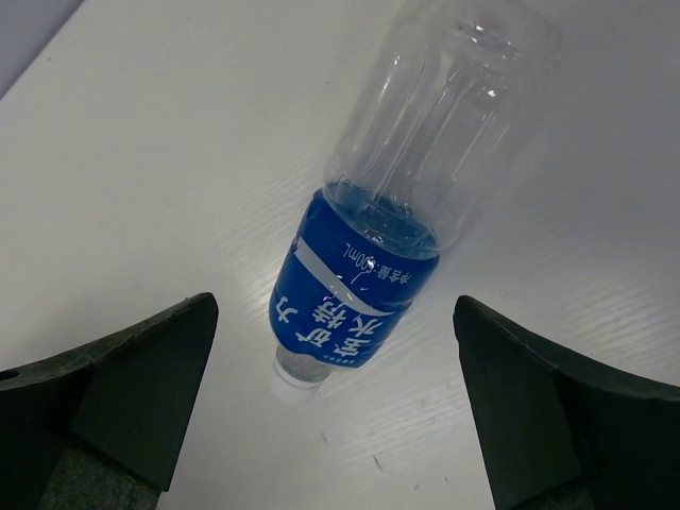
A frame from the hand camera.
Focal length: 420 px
The answer for where the blue label @ (343, 292) is vertically in the image relative to the bottle @ (407, 174) is down.
Relative to the bottle @ (407, 174), the gripper is on the left.
